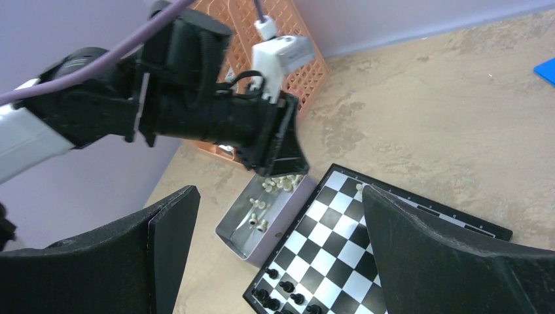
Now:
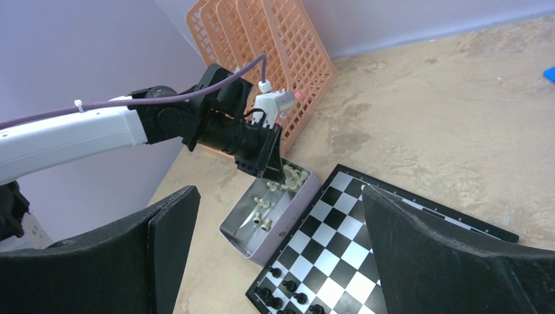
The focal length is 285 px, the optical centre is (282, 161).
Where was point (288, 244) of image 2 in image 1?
[285, 245]
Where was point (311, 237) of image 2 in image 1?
[307, 237]
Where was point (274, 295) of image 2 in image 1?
[271, 296]
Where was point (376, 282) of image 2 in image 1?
[373, 281]
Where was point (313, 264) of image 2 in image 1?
[309, 264]
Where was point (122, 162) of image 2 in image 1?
[116, 166]
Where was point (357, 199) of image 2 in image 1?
[352, 198]
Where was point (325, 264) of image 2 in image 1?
[322, 264]
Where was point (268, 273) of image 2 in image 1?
[265, 275]
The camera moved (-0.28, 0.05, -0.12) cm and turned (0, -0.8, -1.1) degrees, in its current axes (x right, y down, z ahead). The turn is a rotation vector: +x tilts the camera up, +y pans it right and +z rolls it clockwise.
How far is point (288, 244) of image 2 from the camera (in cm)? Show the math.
Same point in image 1: (285, 245)
Lens distortion: small
With the camera's turn undone = (285, 245) rotated by (0, 0.8, 1.1) degrees = (287, 245)
Shift in x = 287 - 288 = -1 px, too small to triangulate
Estimated depth ≈ 48.9 cm
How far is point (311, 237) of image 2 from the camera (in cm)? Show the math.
Same point in image 1: (307, 237)
Lens distortion: small
With the camera's turn undone = (307, 237) rotated by (0, 0.8, 1.1) degrees = (310, 238)
Shift in x = 310 - 311 = -1 px, too small to triangulate
Estimated depth ≈ 47.3 cm
